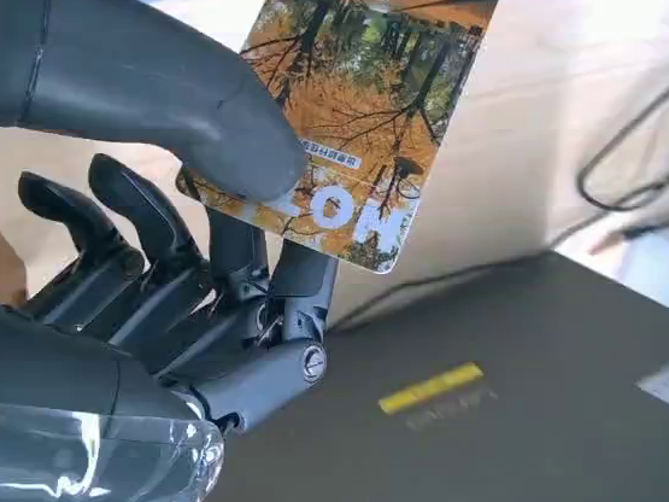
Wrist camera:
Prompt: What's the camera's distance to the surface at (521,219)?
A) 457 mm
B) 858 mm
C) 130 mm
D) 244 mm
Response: A

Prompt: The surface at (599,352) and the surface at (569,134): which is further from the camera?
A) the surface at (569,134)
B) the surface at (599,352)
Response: A

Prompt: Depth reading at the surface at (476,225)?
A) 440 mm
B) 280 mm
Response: A

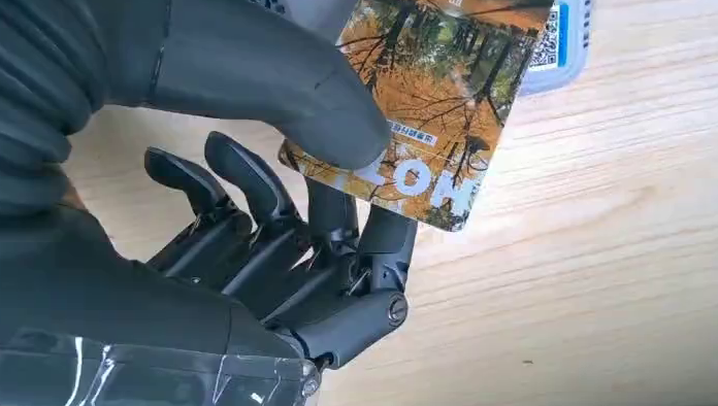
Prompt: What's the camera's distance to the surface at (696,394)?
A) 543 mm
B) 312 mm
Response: B

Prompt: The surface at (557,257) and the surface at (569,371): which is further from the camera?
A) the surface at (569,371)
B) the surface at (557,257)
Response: A

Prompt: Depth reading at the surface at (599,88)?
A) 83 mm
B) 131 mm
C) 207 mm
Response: C

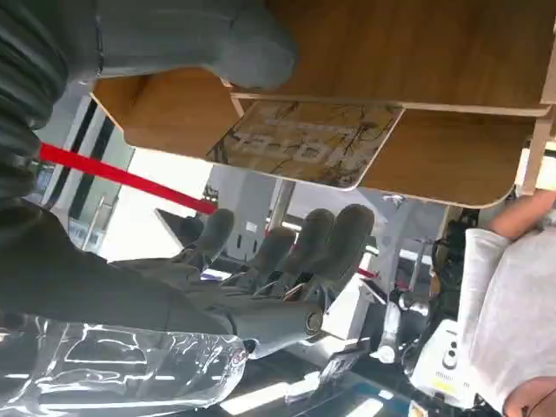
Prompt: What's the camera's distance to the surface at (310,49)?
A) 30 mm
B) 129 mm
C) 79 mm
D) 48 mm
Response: B

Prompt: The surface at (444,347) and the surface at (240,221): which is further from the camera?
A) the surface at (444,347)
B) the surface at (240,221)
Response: A

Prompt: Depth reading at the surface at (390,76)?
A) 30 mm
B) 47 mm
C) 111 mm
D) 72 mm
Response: C

